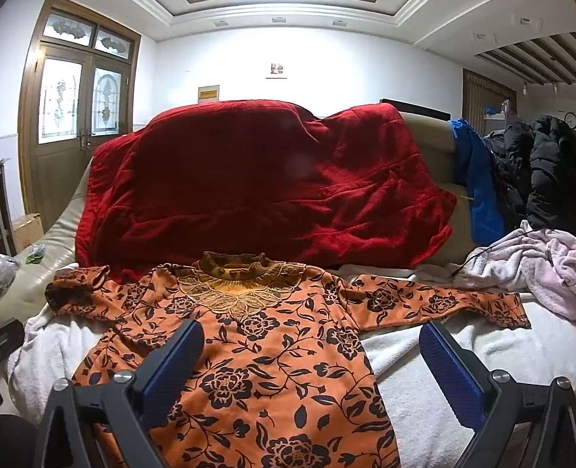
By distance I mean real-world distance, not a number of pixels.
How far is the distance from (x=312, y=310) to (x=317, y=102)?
362.8 cm

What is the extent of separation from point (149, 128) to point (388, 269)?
0.773 meters

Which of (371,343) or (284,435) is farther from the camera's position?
(371,343)

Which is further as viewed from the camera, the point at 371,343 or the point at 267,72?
the point at 267,72

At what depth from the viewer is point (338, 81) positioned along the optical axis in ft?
10.832

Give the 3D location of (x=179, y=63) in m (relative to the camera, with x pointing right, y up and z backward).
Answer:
(-1.778, 2.725, -3.235)

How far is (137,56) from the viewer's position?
2.630 m

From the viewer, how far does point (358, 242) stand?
56.2 cm

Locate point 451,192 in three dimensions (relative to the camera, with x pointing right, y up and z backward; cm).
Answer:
(45.7, 12.4, -62.4)

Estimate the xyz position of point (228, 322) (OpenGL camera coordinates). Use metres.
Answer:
(-0.095, -0.138, -0.386)

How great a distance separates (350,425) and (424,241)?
1.422 ft

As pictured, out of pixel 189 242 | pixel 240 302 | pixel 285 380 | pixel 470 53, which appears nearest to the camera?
pixel 285 380

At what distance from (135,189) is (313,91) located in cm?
344.7

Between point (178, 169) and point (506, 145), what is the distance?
41.02 inches

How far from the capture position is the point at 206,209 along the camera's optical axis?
0.606 m

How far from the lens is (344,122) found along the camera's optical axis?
2.314 feet

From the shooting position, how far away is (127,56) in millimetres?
2425

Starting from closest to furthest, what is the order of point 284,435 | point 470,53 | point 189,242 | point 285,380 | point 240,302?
point 284,435 → point 285,380 → point 240,302 → point 189,242 → point 470,53

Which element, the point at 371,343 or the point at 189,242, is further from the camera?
the point at 189,242

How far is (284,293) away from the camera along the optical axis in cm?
48.6

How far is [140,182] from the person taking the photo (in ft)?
2.058

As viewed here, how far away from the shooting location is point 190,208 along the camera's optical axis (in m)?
0.606

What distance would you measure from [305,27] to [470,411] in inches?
173.20
